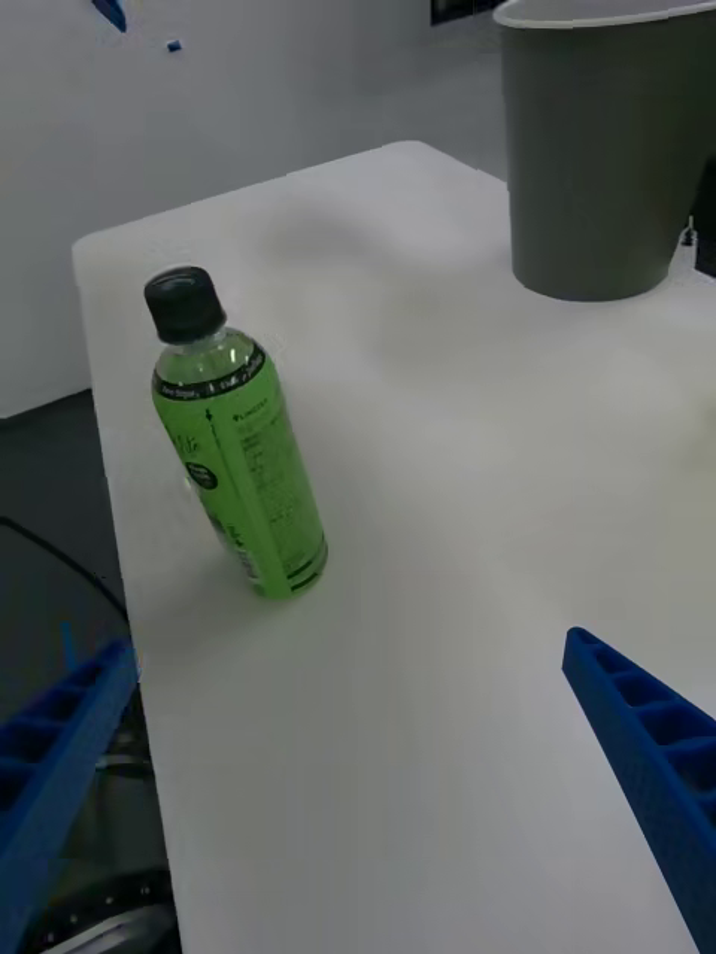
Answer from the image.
Operator: If you rescaled a life-size picture of the black cap located at (x=185, y=303) to the real size of the bottle located at (x=223, y=406), would it get bigger?
Robot: Yes.
Operator: When carrying the bottle located at (x=223, y=406) past obstacles, does the arm need more clearance than with the black cap located at (x=185, y=303)?
Robot: Yes.
